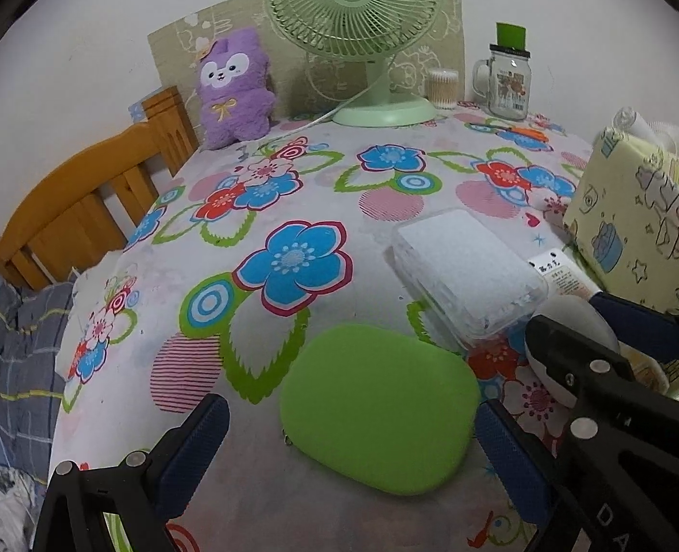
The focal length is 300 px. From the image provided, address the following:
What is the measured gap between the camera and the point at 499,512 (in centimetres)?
8.1

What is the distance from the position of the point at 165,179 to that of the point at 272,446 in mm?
643

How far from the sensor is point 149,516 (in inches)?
1.56

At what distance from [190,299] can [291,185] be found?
0.16 meters

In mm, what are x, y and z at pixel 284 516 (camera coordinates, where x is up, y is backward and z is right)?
(-103, -96, -26)

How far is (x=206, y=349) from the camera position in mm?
166

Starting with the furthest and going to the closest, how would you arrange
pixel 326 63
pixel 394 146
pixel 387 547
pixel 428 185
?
1. pixel 326 63
2. pixel 394 146
3. pixel 428 185
4. pixel 387 547

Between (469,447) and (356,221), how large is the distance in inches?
6.91

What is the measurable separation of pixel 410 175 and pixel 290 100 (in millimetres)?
376

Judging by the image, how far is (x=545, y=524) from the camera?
0.04 meters

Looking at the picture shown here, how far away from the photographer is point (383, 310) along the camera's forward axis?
16.7 centimetres

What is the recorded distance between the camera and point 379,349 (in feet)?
0.46

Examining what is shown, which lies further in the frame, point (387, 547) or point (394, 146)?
point (394, 146)

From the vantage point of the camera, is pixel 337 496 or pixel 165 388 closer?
pixel 337 496

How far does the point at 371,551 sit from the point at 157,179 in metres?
0.72

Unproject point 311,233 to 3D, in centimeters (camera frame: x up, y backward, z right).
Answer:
(3.3, -22.9, -2.2)

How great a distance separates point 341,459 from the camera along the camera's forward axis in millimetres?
107

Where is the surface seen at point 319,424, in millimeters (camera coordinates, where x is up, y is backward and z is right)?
(-65, -120, -9)

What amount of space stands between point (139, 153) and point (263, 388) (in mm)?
598

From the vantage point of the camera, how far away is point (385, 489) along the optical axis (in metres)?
0.10

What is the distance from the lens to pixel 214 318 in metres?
0.18

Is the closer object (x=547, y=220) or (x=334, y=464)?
(x=334, y=464)

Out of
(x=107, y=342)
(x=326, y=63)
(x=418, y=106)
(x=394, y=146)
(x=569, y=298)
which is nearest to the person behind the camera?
(x=569, y=298)
